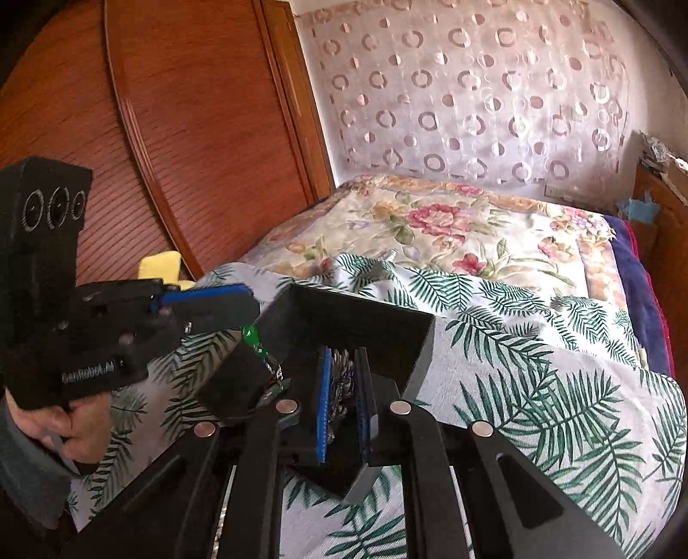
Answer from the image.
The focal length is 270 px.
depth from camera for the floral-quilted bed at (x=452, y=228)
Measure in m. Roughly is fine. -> It's roughly 0.87 metres from the lens.
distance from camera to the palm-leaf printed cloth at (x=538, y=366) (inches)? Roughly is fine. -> Estimated at 7 inches.
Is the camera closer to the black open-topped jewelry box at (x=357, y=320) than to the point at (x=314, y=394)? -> No.
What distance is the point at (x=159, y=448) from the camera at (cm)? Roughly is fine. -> The point at (x=159, y=448) sits about 18 centimetres away.
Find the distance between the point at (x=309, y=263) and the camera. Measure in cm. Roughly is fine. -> The point at (x=309, y=263) sits about 80 centimetres away.
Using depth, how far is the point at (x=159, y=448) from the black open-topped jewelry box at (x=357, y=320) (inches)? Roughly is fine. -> I get 9 inches.
